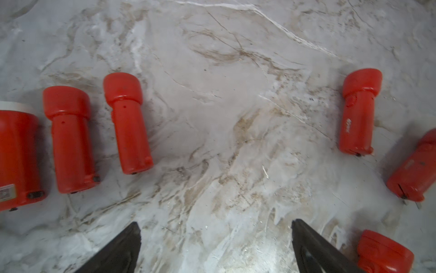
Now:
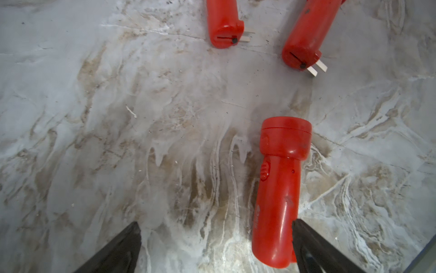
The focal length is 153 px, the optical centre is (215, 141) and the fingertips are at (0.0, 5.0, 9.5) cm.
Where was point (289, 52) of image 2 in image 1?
[398, 183]
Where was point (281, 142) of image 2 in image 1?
[384, 258]
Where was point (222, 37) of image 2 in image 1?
[353, 151]
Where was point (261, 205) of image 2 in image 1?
out of view
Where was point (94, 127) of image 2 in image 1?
[236, 172]
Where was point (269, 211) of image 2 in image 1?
out of view
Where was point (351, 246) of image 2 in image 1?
out of view
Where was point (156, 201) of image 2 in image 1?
[267, 252]
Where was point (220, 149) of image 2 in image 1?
[323, 232]
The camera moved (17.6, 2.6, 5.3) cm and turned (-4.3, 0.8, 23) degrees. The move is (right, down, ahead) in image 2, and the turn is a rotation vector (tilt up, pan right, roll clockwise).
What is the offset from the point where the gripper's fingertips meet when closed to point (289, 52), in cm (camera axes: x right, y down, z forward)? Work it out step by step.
Same point in image 1: (398, 183)
Lens distortion: small
Without the rotation = (398, 183) rotated by (4.3, -0.8, -23) degrees = (393, 98)
Shift in x = 393 − 289 = 104 px
Pixels from centre = 393 − 215 = 178 px
Depth = (focal length × move right − pixels from centre × move ahead) / shift = (153 × 17.6 − 178 × 5.3) / 104 = (2692.8 − 943.4) / 104 = 1749.4 / 104 = 16.8 cm
Right of the camera ≈ 8.2 cm
Down from the camera ≈ -9.3 cm
From the fingertips = (right, down, depth) − fingertips = (8.2, -9.3, 16.8) − (0.0, 5.0, 9.5) = (8.2, -14.3, 7.3) cm
If I closed now, would that point be between the fingertips? no
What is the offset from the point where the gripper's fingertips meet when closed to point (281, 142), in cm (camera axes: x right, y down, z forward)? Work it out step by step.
Same point in image 1: (384, 258)
Lens distortion: small
Without the rotation = (384, 258) rotated by (4.3, -0.8, -23) degrees = (402, 170)
Shift in x = 402 − 281 = 121 px
Pixels from centre = 402 − 215 = 187 px
Depth = (focal length × move right − pixels from centre × move ahead) / shift = (153 × 17.6 − 187 × 5.3) / 121 = (2692.8 − 991.1) / 121 = 1701.7 / 121 = 14.1 cm
Right of the camera = (x − centre x) × depth / focal length = (281 − 215) × 14.1 / 153 = 6.1 cm
Down from the camera = (y − centre y) × depth / focal length = (142 − 141) × 14.1 / 153 = 0.1 cm
From the fingertips = (right, down, depth) − fingertips = (6.1, 0.1, 14.1) − (0.0, 5.0, 9.5) = (6.1, -4.9, 4.6) cm
If I closed now, would that point be between the fingertips? no
